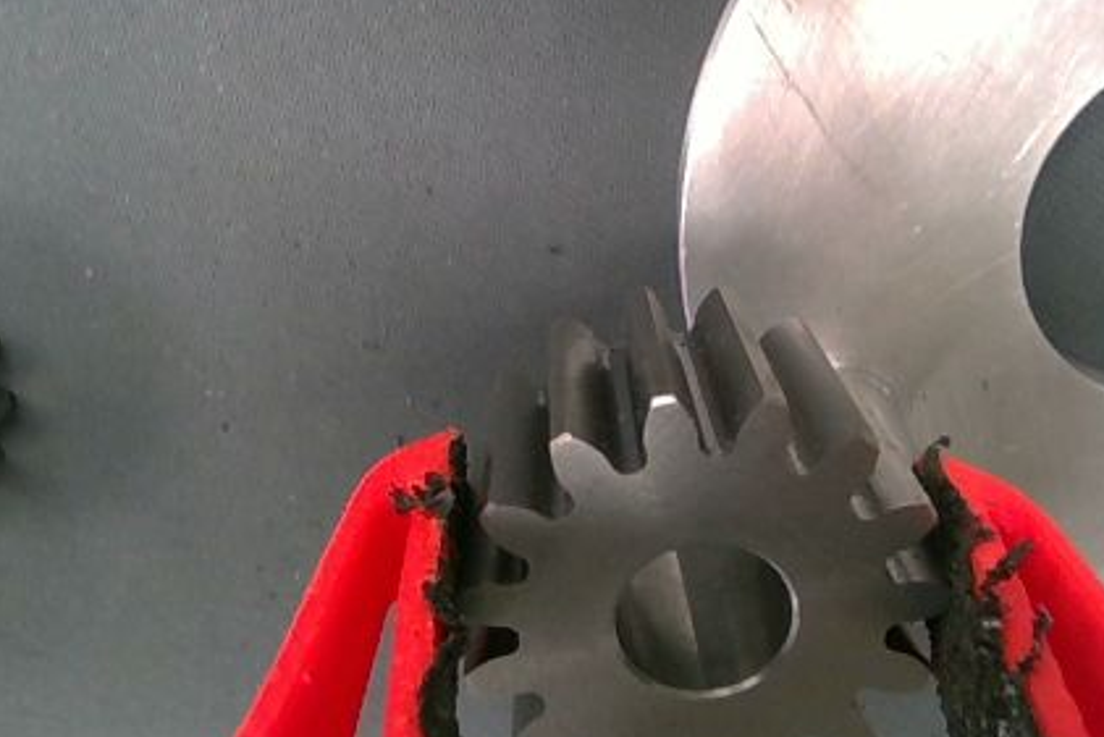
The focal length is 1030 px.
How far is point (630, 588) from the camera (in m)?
0.092
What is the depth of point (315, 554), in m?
0.154
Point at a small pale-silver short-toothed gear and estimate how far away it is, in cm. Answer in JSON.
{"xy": [696, 578], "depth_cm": 9.5}
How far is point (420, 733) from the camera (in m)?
0.069
